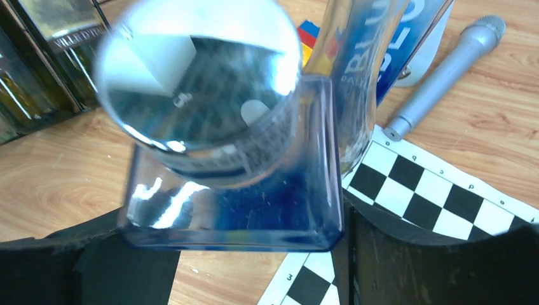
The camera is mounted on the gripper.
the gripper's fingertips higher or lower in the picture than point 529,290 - higher
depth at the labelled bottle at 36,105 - 32.9 centimeters
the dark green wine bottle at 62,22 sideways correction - left by 22.3 centimeters
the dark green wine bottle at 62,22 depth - 30.1 centimeters
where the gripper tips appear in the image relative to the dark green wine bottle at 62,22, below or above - below
